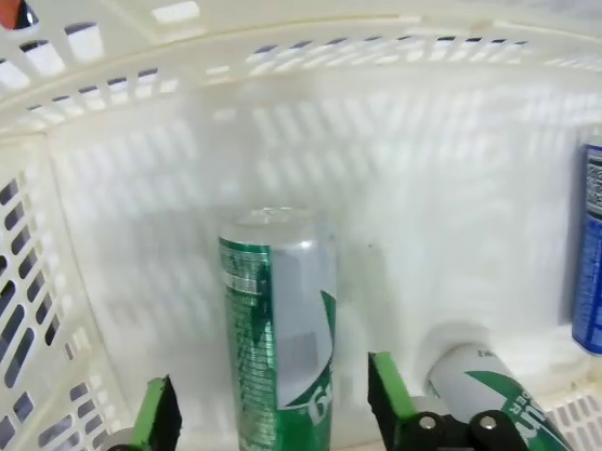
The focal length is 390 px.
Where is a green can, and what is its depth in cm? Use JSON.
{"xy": [276, 333], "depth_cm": 15.4}
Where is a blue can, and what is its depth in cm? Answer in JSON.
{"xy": [594, 257], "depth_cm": 17.4}
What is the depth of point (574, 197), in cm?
18.9
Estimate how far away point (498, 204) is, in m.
0.193
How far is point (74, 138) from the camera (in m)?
0.184
